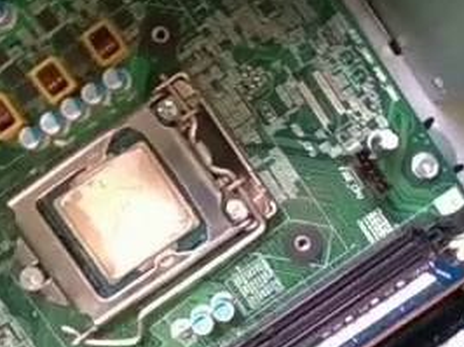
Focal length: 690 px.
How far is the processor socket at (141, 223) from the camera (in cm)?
20.6
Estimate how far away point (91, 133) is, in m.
0.203
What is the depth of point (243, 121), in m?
0.206
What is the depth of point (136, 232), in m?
0.203
